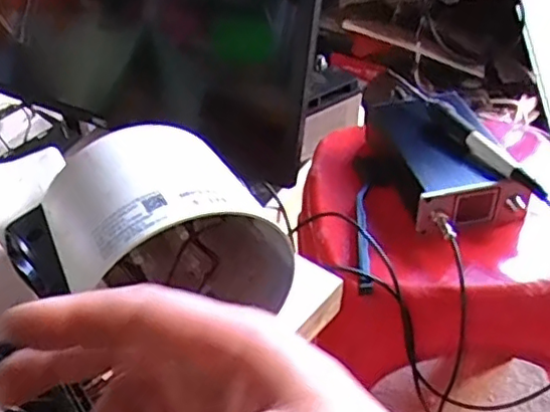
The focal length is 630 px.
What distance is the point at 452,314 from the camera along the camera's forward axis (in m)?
0.522

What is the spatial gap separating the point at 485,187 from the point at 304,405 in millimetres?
397

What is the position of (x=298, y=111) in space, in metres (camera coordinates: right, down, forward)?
(0.024, -0.098, 0.649)

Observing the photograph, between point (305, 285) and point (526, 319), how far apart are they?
0.189 metres

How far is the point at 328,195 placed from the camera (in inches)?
23.52

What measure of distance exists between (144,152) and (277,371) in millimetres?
208

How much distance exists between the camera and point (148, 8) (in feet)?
5.617

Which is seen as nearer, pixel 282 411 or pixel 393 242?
pixel 282 411

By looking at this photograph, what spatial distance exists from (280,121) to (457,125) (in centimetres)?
19.4

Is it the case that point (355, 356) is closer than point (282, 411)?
No

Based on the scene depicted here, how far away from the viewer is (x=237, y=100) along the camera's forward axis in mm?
762

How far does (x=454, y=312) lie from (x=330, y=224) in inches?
5.03

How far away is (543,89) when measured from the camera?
1.372 m

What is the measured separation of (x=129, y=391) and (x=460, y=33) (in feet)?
3.786

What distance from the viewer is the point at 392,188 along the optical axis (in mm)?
593

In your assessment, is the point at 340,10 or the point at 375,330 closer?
the point at 375,330

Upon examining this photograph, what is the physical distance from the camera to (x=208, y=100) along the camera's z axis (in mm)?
812

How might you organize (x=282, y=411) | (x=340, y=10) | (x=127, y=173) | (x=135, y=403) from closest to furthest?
1. (x=282, y=411)
2. (x=135, y=403)
3. (x=127, y=173)
4. (x=340, y=10)

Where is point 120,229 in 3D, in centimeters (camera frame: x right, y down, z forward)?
(-8.2, 1.3, 33.3)

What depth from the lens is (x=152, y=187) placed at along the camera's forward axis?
0.352m

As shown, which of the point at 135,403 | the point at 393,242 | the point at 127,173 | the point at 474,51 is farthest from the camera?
the point at 474,51

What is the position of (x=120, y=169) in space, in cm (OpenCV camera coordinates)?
(-8.9, -2.1, 36.1)

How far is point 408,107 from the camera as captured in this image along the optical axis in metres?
0.656
